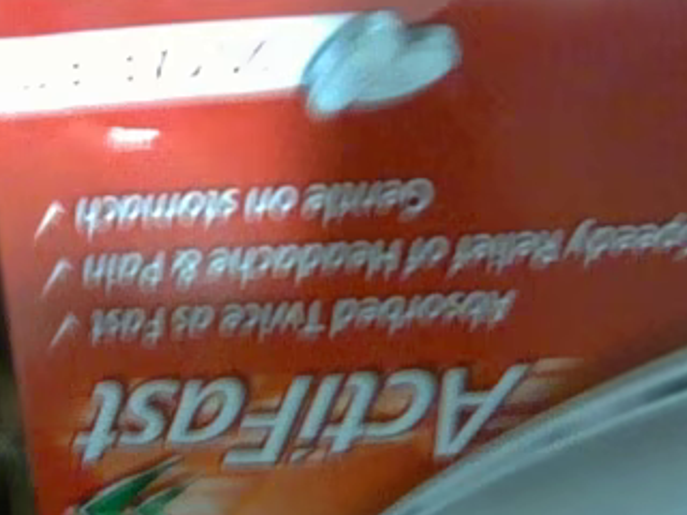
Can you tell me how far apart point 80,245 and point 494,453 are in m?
0.040

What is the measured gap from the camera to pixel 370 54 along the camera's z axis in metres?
0.056

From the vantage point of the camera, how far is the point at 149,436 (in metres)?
0.061

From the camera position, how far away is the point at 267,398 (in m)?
0.061

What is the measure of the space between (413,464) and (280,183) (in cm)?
2.8

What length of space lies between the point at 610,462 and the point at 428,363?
0.019 metres

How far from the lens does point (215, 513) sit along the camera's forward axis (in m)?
0.062

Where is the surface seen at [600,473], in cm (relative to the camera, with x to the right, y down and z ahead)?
(2.3, 2.0, 6.3)

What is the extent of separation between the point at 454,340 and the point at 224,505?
0.026 m

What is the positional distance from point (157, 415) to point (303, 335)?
0.015 m

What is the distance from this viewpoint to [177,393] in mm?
60

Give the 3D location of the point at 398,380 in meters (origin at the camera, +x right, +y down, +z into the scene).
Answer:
(0.005, 0.011, 0.061)

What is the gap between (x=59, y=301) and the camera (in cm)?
5.9

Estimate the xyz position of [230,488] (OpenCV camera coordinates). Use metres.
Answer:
(-0.010, 0.021, 0.062)

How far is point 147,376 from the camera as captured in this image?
0.197ft

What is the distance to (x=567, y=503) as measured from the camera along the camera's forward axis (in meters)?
0.063

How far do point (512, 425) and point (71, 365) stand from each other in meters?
0.039

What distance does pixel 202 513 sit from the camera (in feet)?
0.204
